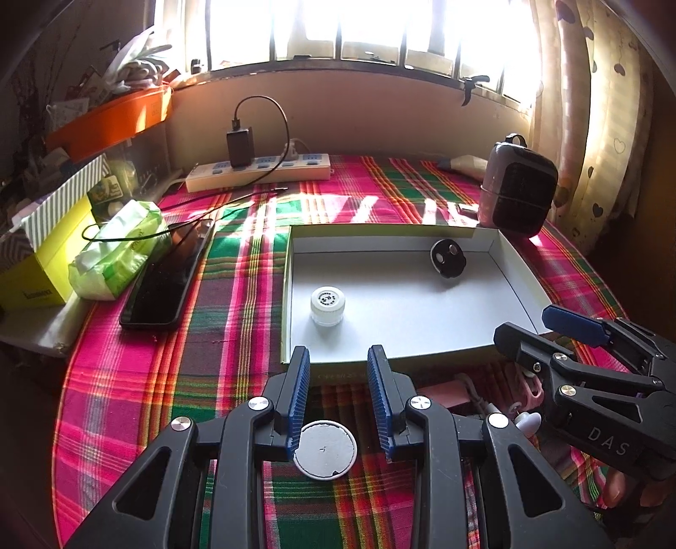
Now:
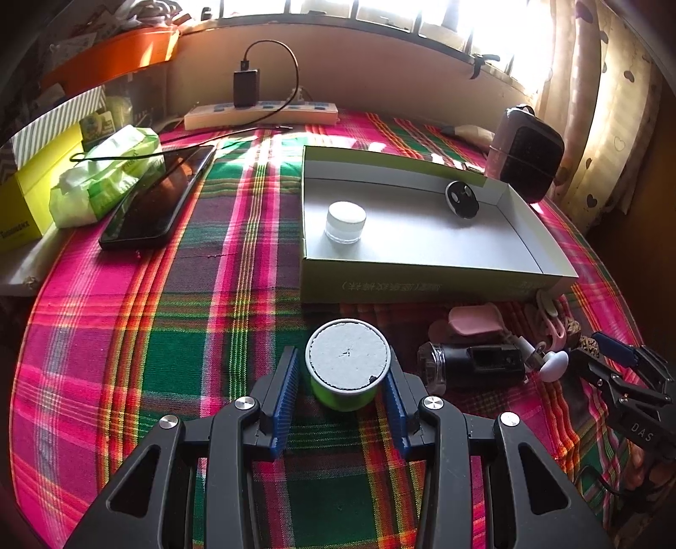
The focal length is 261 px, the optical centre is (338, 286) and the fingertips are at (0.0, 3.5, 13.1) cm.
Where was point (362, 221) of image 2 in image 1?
[342, 306]
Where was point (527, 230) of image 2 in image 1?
[517, 278]
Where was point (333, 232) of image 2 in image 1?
[316, 318]
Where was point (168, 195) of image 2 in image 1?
[174, 278]
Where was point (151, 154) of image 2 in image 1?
[155, 233]
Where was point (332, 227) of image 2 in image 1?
[315, 315]
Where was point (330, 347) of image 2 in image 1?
[310, 444]
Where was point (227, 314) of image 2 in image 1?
[231, 395]
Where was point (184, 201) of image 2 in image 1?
[190, 284]
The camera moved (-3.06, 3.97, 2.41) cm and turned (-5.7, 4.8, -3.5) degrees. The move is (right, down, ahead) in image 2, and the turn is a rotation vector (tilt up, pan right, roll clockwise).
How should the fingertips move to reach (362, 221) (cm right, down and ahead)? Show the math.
Match in image 1: (342, 306)
Lens distortion: small
Corrected for the turn = (342, 306) rotated by (5.7, -4.8, 3.5) degrees = (320, 280)
Disparity in y = 280 - 221 = 59 px
Pixels from centre = 280 - 286 = -6 px
Depth = (focal length · move down - pixels from centre · move ahead) / disparity = (261 · 3.97 - (-6) · 2.41) / 59 = (1036.17 - (-14.46)) / 59 = 1050.63 / 59 = 17.8 cm
Right of the camera ≈ 1.7 cm
Down from the camera ≈ -4.6 cm
Offset = (right, down, depth) - fingertips = (1.7, -4.6, 17.8) - (0.0, 3.5, 13.1) = (1.7, -8.1, 4.7) cm
Is that point where the fingertips would close? no
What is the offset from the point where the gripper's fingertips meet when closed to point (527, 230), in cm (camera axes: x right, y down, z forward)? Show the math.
Match in image 1: (517, 278)
Lens distortion: too large to triangulate
Depth ≈ 22.5 cm
Right of the camera ≈ 20.7 cm
Down from the camera ≈ -6.1 cm
Offset = (right, down, depth) - fingertips = (20.7, -6.1, 22.5) - (0.0, 3.5, 13.1) = (20.7, -9.6, 9.4) cm
Is that point where the fingertips would close? no
